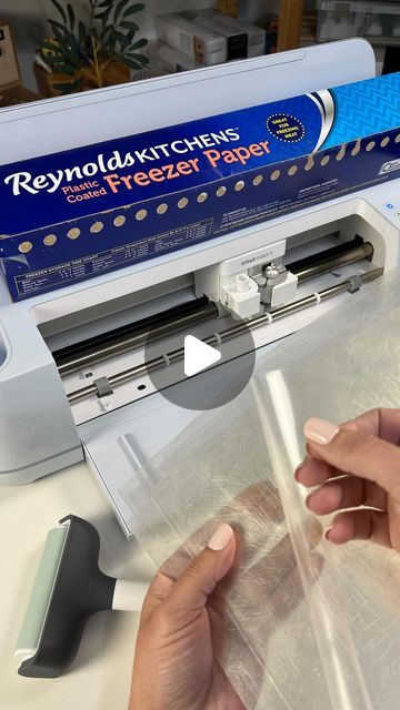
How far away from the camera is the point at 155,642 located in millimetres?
459

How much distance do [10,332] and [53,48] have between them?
0.85 m

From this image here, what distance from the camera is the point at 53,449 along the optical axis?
61 cm

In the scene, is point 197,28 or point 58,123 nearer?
point 58,123

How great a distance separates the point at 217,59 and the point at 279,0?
1.16 feet

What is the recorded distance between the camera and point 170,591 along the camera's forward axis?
18.3 inches

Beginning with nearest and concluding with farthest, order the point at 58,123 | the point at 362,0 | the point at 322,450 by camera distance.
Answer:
the point at 322,450 → the point at 58,123 → the point at 362,0

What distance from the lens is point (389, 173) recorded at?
75 centimetres

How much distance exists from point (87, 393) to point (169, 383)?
0.10 m

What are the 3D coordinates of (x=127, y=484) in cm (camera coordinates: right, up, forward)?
(-8, -14, 58)

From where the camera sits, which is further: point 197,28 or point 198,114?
point 197,28

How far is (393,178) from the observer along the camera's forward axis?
759 mm

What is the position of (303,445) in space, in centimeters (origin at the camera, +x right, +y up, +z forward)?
(10, -9, 53)

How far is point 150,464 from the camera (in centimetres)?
59

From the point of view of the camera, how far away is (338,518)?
1.68ft

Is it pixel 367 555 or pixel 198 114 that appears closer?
pixel 367 555

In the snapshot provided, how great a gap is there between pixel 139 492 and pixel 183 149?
0.38 meters

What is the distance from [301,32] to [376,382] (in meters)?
1.05

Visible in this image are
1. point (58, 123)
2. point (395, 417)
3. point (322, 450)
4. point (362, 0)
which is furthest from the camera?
point (362, 0)

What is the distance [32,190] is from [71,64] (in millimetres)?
731

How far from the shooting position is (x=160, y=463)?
22.9 inches

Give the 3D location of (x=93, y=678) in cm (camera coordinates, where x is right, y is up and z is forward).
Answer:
(-10, -30, 51)

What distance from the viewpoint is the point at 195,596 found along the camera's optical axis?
0.46 metres
